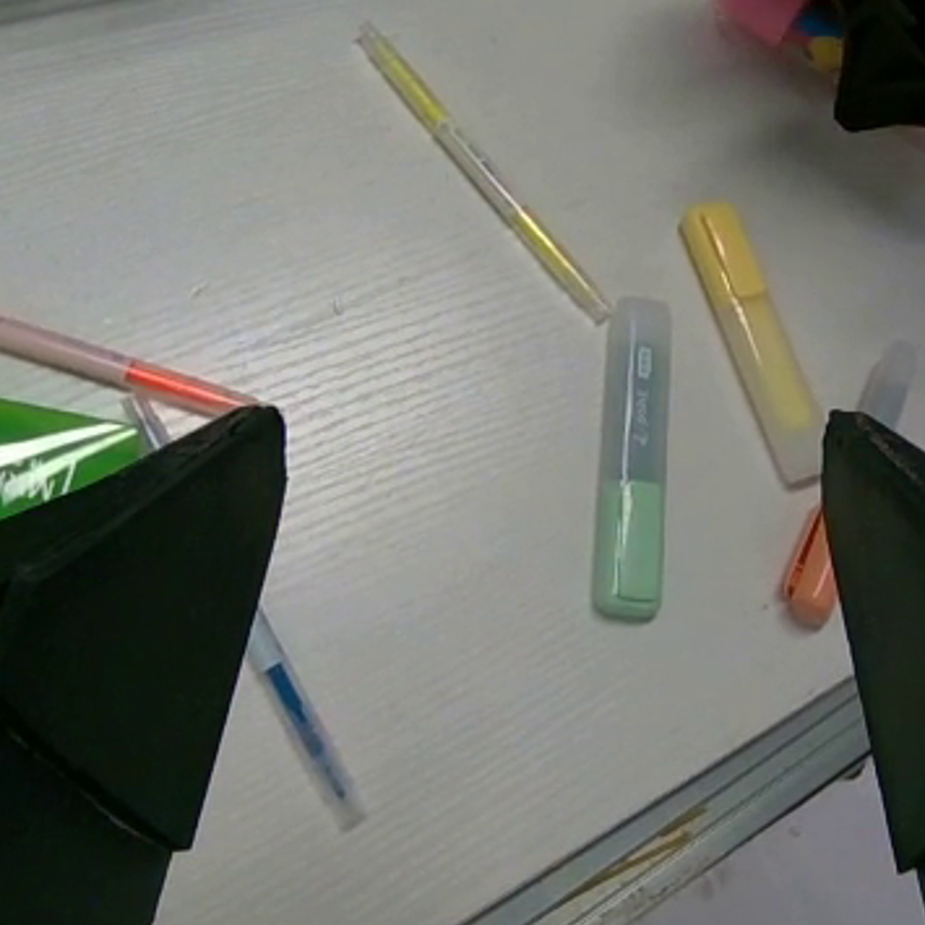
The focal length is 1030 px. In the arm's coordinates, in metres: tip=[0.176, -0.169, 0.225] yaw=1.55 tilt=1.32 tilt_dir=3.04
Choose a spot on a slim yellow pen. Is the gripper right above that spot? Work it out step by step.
Slim yellow pen: pixel (480, 170)
Spot straight below the gripper: (377, 622)
Gap right in the image ≈ 0.024 m
Gap up in the image ≈ 0.174 m
Image right, in the arm's axes = (cos(yaw), sin(yaw)) = (cos(1.55), sin(1.55)) = (0.021, 1.000)
Image up, in the arm's axes = (-sin(yaw), cos(yaw)) = (-1.000, 0.021)
Move = gap right × image right + gap up × image up = 0.024 × (0.021, 1.000) + 0.174 × (-1.000, 0.021) = (-0.173, 0.028) m
Goal = tip + move = (0.176, -0.169) + (-0.173, 0.028) = (0.003, -0.141) m
Distance to move = √((-0.173)² + 0.028²) = 0.175 m
Lined up (within 0.02 m)? 0.175 ≥ 0.02, so no
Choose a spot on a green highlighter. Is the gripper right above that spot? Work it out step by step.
Green highlighter: pixel (631, 491)
Spot straight below the gripper: (377, 622)
Gap right in the image ≈ 0.084 m
Gap up in the image ≈ 0.048 m
Image right, in the arm's axes = (cos(yaw), sin(yaw)) = (cos(1.55), sin(1.55)) = (0.021, 1.000)
Image up, in the arm's axes = (-sin(yaw), cos(yaw)) = (-1.000, 0.021)
Move = gap right × image right + gap up × image up = 0.084 × (0.021, 1.000) + 0.048 × (-1.000, 0.021) = (-0.046, 0.085) m
Goal = tip + move = (0.176, -0.169) + (-0.046, 0.085) = (0.130, -0.084) m
Distance to move = √((-0.046)² + 0.085²) = 0.097 m
Lined up (within 0.02 m)? 0.097 ≥ 0.02, so no
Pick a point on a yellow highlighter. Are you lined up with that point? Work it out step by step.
Yellow highlighter: pixel (741, 321)
Spot straight below the gripper: (377, 622)
Gap right in the image ≈ 0.130 m
Gap up in the image ≈ 0.119 m
Image right, in the arm's axes = (cos(yaw), sin(yaw)) = (cos(1.55), sin(1.55)) = (0.021, 1.000)
Image up, in the arm's axes = (-sin(yaw), cos(yaw)) = (-1.000, 0.021)
Move = gap right × image right + gap up × image up = 0.130 × (0.021, 1.000) + 0.119 × (-1.000, 0.021) = (-0.116, 0.132) m
Goal = tip + move = (0.176, -0.169) + (-0.116, 0.132) = (0.060, -0.037) m
Distance to move = √((-0.116)² + 0.132²) = 0.176 m
Lined up (within 0.02 m)? 0.176 ≥ 0.02, so no
